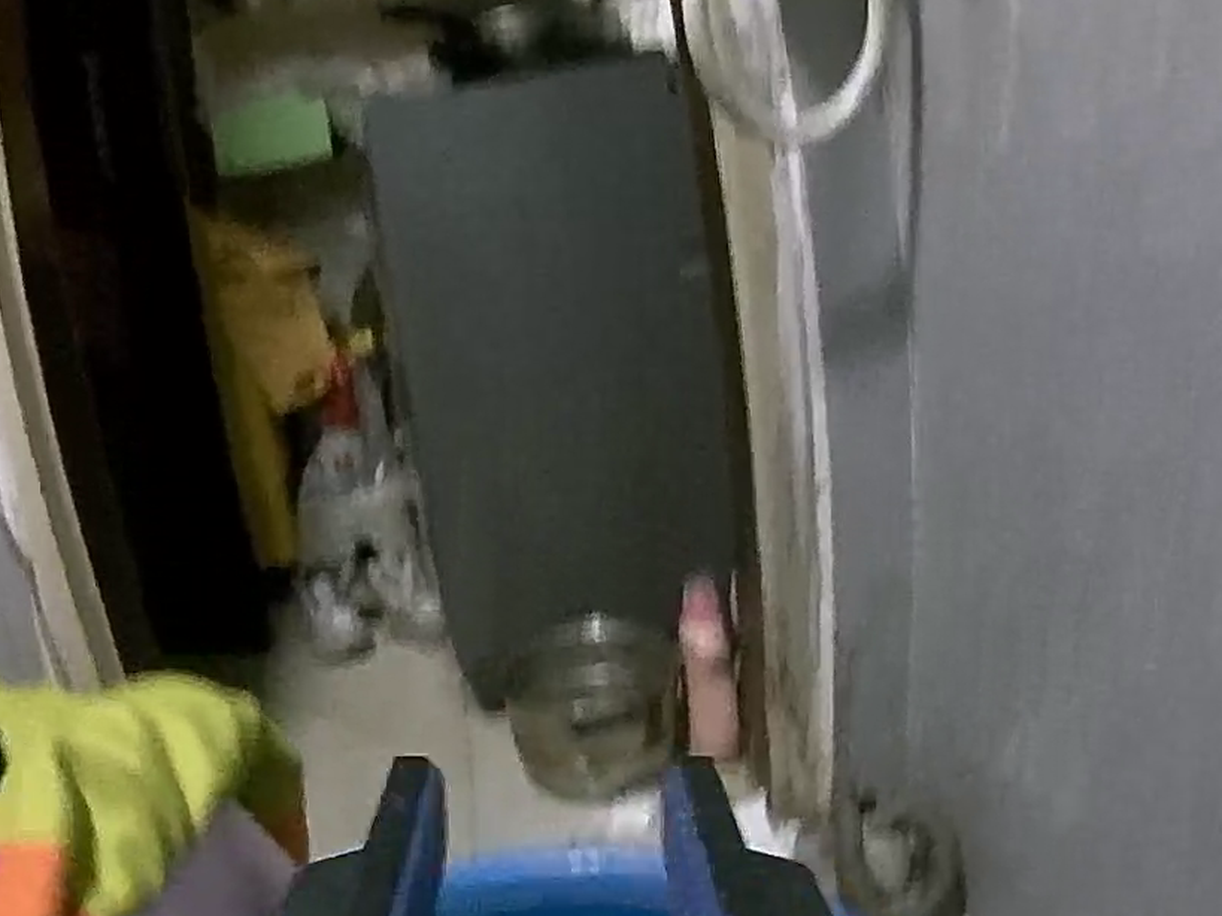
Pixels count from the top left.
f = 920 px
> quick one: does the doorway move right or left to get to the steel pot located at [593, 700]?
right
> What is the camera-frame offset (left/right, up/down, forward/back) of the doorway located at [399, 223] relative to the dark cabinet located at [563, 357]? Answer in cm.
20 cm left, then 15 cm up, then 9 cm back
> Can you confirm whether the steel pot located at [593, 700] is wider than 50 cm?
no
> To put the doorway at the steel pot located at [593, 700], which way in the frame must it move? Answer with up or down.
down
